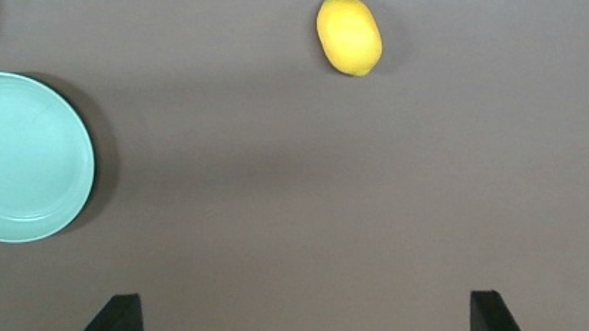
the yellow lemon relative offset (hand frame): 1.6 cm to the right; 8.4 cm up; 40.6 cm forward
